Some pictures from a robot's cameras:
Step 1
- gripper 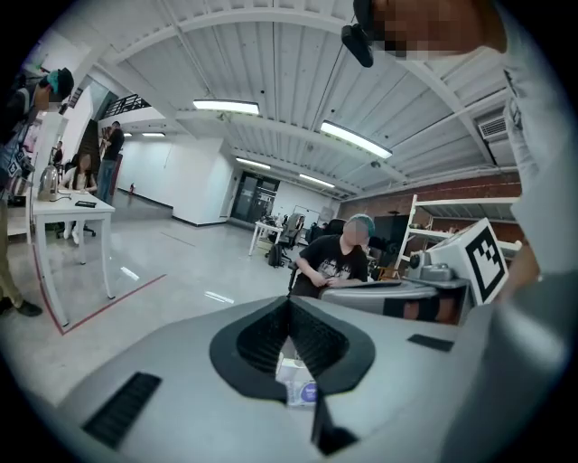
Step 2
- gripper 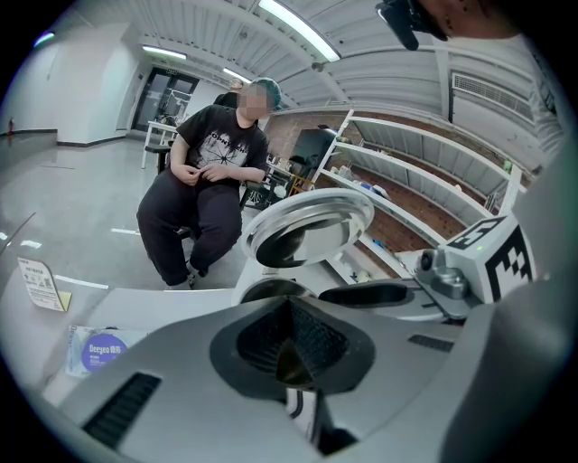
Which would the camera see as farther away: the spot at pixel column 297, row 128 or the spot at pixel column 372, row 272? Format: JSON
{"estimate": "spot at pixel column 297, row 128"}
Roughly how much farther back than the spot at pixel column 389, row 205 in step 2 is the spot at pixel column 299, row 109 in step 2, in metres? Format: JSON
{"estimate_m": 2.01}
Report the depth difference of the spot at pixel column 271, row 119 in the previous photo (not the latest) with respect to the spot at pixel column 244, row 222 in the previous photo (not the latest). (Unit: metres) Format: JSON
{"estimate_m": -2.80}
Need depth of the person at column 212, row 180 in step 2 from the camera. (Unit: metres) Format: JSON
{"estimate_m": 0.60}
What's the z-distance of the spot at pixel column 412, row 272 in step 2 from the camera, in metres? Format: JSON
{"estimate_m": 1.12}
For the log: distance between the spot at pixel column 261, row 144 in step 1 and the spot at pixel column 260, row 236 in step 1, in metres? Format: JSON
{"estimate_m": 2.71}
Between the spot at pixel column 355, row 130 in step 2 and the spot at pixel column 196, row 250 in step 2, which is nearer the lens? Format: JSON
{"estimate": "spot at pixel column 196, row 250 in step 2"}
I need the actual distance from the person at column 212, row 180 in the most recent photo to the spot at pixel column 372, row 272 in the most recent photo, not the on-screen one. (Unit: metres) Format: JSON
{"estimate_m": 2.01}
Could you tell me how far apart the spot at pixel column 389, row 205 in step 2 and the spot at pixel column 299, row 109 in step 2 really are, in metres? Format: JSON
{"estimate_m": 3.84}
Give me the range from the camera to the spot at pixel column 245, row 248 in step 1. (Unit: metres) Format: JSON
{"estimate_m": 3.36}
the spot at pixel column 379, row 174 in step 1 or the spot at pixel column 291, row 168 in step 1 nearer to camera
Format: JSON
{"estimate": "spot at pixel column 379, row 174 in step 1"}
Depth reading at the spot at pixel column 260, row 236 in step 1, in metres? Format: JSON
{"estimate_m": 3.91}
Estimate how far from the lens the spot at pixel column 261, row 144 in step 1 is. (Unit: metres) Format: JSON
{"estimate_m": 3.51}
